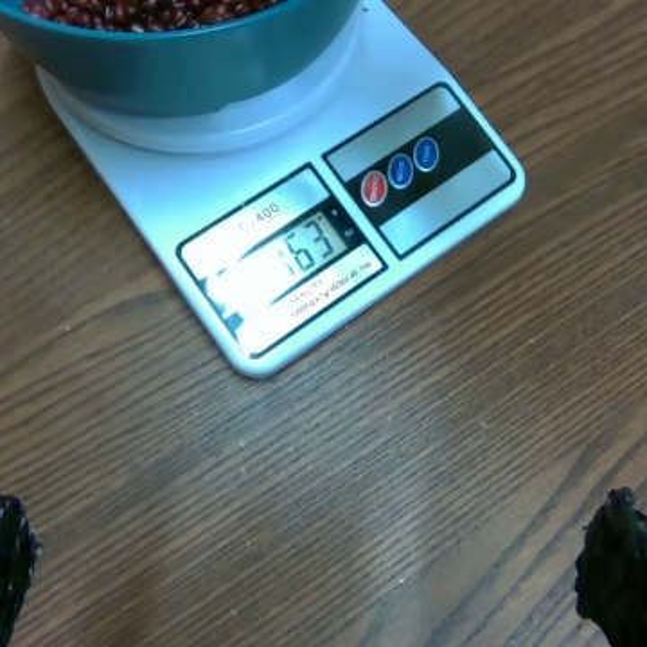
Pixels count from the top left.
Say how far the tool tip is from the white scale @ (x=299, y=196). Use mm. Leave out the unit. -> 171
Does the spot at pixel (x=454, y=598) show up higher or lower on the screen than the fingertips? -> lower
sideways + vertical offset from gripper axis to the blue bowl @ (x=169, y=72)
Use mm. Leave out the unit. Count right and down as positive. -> -46, -63
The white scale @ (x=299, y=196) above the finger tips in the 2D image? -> yes
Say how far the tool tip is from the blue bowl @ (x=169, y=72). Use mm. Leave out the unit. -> 151
